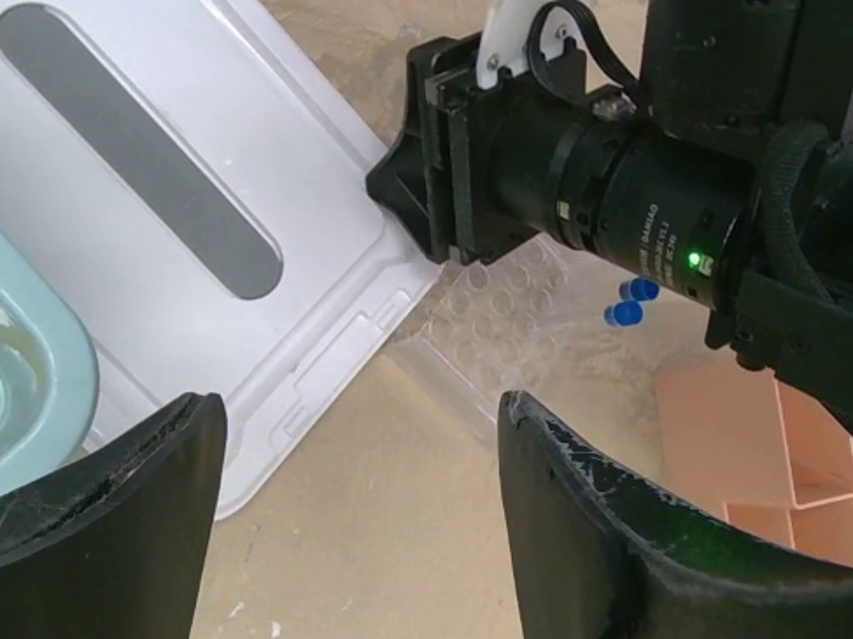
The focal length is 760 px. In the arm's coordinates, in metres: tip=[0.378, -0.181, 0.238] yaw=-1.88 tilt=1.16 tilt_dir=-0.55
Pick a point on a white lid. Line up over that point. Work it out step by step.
White lid: pixel (34, 4)
Spot straight below the gripper: (144, 453)
Offset right in the picture ≈ -0.069 m
Offset up in the picture ≈ 0.195 m
Picture right, in the arm's axes = (cos(yaw), sin(yaw)) = (cos(-1.88), sin(-1.88)) = (-0.304, -0.953)
Picture up, in the arm's axes = (-sin(yaw), cos(yaw)) = (0.953, -0.304)
Move = offset right × picture right + offset up × picture up = -0.069 × (-0.304, -0.953) + 0.195 × (0.953, -0.304) = (0.207, 0.006) m
Target = tip + move = (0.378, -0.181) + (0.207, 0.006) = (0.585, -0.175) m
Length of the move = √(0.207² + 0.006²) = 0.207 m
Lined up already (within 0.02 m)? 0.207 ≥ 0.02, so no
